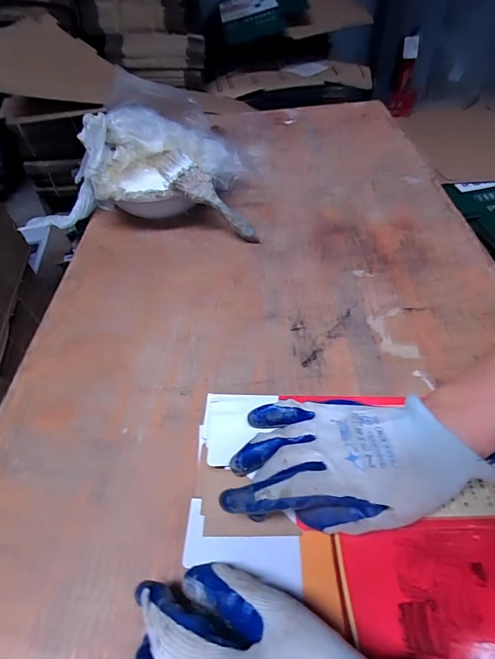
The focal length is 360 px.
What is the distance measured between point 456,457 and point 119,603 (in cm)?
26.2

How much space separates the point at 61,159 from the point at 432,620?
2.040 metres

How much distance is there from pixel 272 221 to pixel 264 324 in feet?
0.703

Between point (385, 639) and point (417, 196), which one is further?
point (417, 196)

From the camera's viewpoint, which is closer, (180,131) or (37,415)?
(37,415)

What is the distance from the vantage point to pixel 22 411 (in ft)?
1.217

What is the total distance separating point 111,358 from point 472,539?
37.0 centimetres

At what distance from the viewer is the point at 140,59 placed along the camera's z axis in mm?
1459

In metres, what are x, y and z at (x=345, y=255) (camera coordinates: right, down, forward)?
(0.137, -0.103, 0.498)

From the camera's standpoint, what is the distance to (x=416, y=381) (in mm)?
364

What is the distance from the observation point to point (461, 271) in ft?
1.499

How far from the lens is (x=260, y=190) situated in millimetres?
628

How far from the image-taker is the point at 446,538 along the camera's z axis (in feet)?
0.821

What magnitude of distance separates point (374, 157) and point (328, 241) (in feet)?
0.914

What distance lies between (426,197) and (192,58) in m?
1.374

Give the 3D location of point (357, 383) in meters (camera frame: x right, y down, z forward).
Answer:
(0.113, 0.055, 0.369)

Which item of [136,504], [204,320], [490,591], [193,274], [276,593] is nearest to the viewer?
[276,593]

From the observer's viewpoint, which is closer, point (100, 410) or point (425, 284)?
point (100, 410)

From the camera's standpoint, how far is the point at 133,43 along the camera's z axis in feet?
4.690

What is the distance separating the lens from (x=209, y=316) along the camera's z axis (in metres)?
0.443

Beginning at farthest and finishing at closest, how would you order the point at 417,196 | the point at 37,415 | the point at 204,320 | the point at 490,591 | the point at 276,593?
the point at 417,196, the point at 204,320, the point at 37,415, the point at 490,591, the point at 276,593

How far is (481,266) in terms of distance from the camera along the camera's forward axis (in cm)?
45.8

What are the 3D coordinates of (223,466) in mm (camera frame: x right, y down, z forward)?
(-20, 116, 301)
